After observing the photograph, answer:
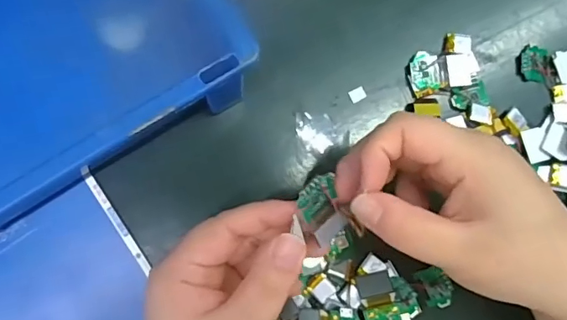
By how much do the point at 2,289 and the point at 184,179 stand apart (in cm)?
12.9

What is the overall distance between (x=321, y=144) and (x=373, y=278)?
9.0cm

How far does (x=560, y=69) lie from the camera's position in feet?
1.108

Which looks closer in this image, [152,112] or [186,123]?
[152,112]

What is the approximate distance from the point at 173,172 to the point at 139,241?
1.92 inches

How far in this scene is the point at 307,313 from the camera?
302 millimetres

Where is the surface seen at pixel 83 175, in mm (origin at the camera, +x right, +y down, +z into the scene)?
(-129, 9, 300)

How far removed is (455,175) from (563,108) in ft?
0.511

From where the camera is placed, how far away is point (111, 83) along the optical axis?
11.87 inches

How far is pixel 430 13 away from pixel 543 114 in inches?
4.06

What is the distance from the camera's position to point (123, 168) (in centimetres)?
30.7

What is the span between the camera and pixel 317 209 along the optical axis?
241mm

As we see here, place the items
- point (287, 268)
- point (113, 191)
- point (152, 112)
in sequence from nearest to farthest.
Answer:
point (287, 268), point (152, 112), point (113, 191)

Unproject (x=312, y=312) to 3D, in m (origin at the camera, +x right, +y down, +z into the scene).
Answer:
(0.016, 0.092, 0.302)

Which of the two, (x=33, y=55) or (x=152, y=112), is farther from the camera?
(x=33, y=55)

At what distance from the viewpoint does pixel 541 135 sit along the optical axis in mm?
327

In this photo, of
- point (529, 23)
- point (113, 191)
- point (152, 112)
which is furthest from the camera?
point (529, 23)

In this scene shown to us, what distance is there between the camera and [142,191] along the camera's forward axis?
31.0 centimetres

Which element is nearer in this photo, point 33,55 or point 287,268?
point 287,268

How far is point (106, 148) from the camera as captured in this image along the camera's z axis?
23.9 centimetres

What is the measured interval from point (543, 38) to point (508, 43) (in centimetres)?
2.4

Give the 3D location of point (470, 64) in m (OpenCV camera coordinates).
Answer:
(0.126, -0.066, 0.330)

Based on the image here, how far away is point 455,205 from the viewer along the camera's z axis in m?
0.233
